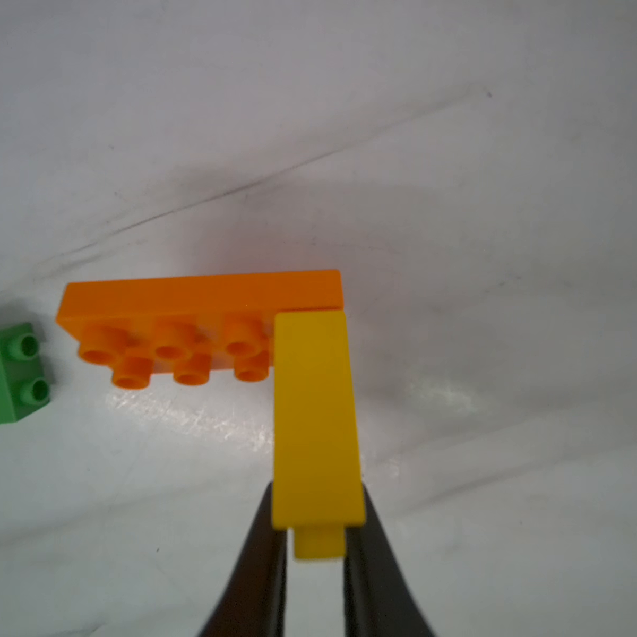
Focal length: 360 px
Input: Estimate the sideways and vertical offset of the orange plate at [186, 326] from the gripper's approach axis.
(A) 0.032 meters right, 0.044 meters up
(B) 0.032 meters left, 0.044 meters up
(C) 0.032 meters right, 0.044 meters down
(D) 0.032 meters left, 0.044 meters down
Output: (B) 0.032 meters left, 0.044 meters up
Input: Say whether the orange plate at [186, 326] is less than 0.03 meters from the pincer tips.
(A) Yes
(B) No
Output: (B) No
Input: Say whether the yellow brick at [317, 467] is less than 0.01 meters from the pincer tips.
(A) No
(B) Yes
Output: (A) No
